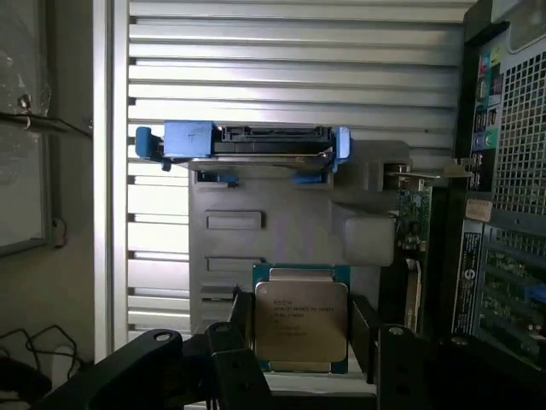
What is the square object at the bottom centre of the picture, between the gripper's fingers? It is a computer processor (CPU) with a metal lid.
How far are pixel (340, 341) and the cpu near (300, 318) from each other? roughly 19 millimeters
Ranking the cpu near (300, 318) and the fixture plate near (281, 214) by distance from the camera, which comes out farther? The more distant is the fixture plate.
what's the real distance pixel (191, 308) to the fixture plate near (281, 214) Close to 135 millimeters.
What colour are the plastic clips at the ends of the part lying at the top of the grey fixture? Blue
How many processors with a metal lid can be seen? There is one processor in view.
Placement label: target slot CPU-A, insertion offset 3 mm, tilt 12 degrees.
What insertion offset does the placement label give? 3 mm
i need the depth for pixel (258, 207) That's 334 millimeters.
